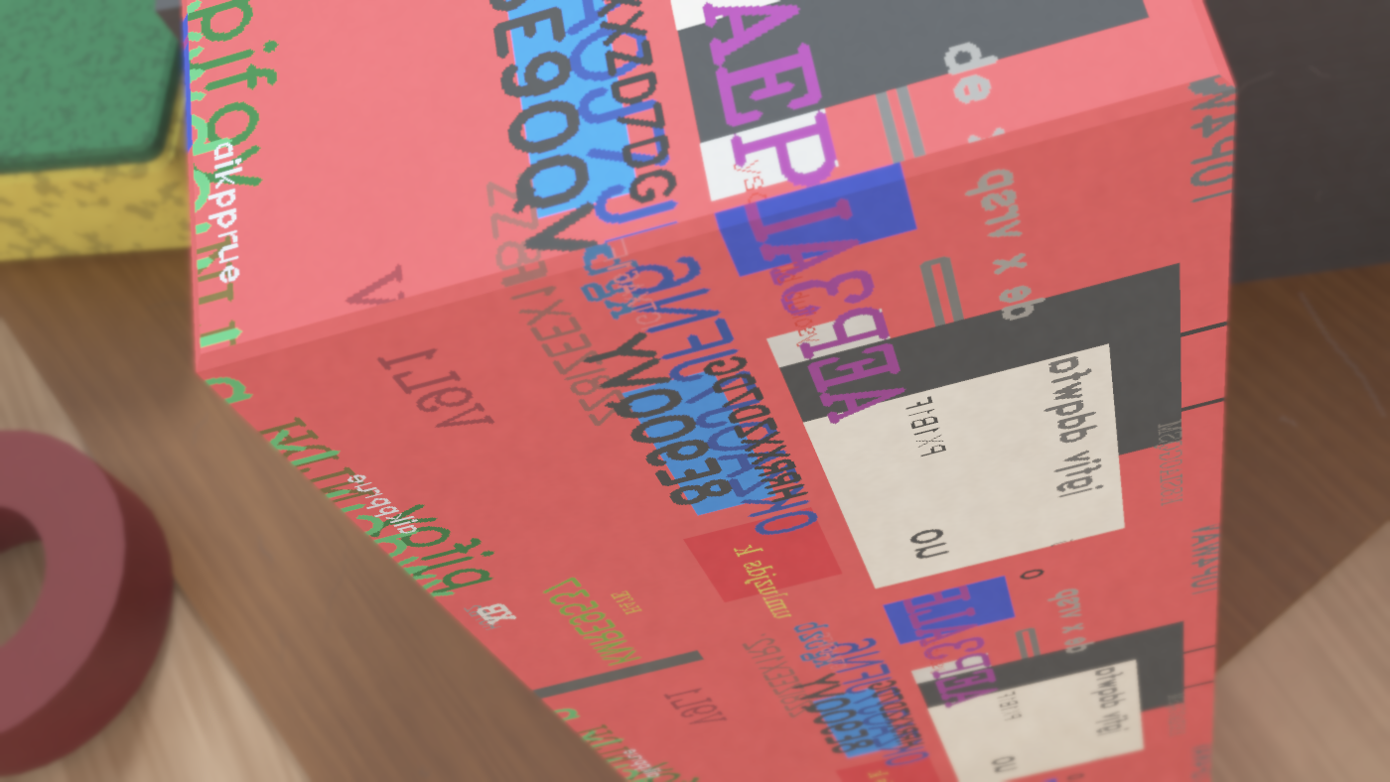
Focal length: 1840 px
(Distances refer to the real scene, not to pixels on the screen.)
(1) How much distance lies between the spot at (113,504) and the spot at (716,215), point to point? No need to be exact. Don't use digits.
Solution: two hundred fifty-three millimetres
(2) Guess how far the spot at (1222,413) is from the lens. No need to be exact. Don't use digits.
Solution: one hundred fifty-six millimetres
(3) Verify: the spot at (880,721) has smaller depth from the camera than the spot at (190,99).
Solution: no
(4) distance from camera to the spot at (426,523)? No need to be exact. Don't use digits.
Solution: one hundred forty-nine millimetres
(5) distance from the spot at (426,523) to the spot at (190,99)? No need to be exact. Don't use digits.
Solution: thirty-nine millimetres
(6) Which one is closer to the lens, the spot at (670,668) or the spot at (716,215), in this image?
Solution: the spot at (716,215)
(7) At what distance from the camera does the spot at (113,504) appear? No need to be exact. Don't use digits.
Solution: three hundred forty-four millimetres
